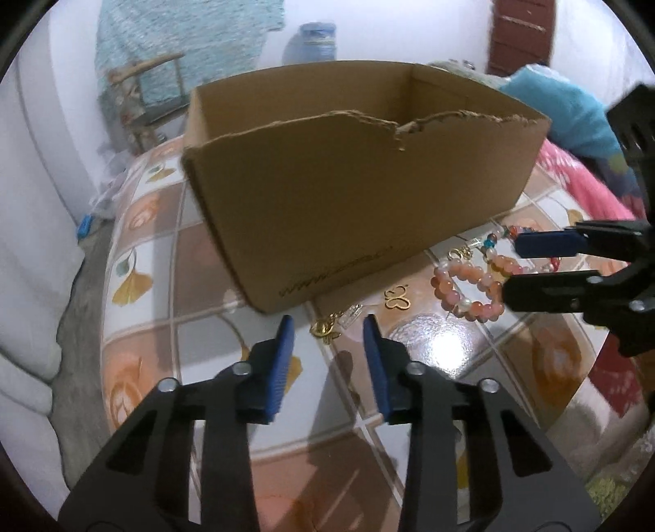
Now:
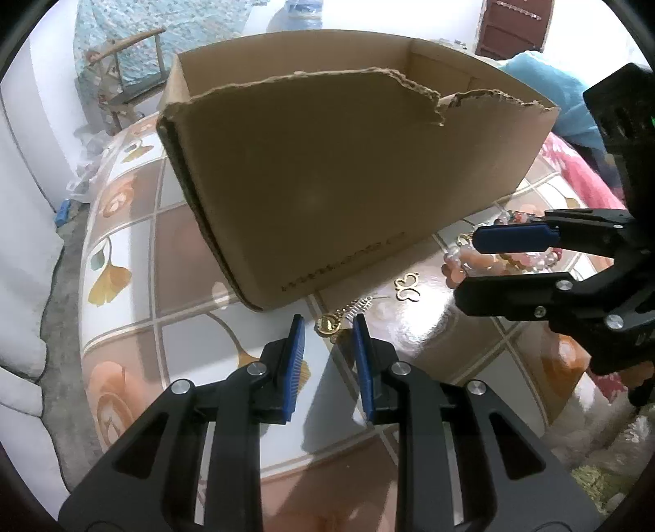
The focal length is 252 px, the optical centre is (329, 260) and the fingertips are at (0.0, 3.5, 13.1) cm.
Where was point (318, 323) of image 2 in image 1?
[313, 326]
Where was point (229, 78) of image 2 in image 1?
[242, 110]
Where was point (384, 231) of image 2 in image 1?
[373, 245]
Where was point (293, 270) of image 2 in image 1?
[291, 279]
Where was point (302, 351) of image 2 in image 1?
[290, 351]
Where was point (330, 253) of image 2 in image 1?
[324, 264]
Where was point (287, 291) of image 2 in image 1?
[284, 297]
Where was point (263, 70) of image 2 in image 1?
[273, 102]
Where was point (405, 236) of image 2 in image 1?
[394, 250]
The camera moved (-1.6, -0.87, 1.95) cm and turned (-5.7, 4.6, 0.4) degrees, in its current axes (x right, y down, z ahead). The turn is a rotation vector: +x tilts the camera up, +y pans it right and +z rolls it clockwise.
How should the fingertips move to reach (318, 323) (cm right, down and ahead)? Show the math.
Match in image 1: (313, 326)
Lens distortion: small
Corrected for the turn = (313, 326) rotated by (5.7, -4.6, -0.4) degrees = (293, 300)
Disparity in x = 293 - 318 = -25 px
Pixels from centre = 293 - 329 = -36 px
Depth = (focal length * move right - pixels from centre * move ahead) / disparity = (252 * (-1.6) - (-36) * 1.95) / (-25) = (-403.2 - (-70.2)) / (-25) = -333 / (-25) = 13.3 cm
Right of the camera = (x - centre x) * depth / focal length = (318 - 329) * 13.3 / 252 = -0.6 cm
Down from the camera = (y - centre y) * depth / focal length = (323 - 260) * 13.3 / 252 = 3.3 cm
Offset = (right, down, depth) - fingertips = (-0.6, 3.3, 13.3) - (0.0, 3.5, 13.1) = (-0.6, -0.2, 0.2) cm
Between the fingers? yes
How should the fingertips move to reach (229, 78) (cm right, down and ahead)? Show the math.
Match in image 1: (242, 110)
Lens distortion: too large to triangulate
Depth by eye: about 19.0 cm
Right of the camera: about -10.2 cm
Down from the camera: about -18.4 cm
Offset = (right, down, depth) - fingertips = (-10.2, -18.4, 19.0) - (0.0, 3.5, 13.1) = (-10.2, -21.9, 5.9) cm
Between the fingers? no
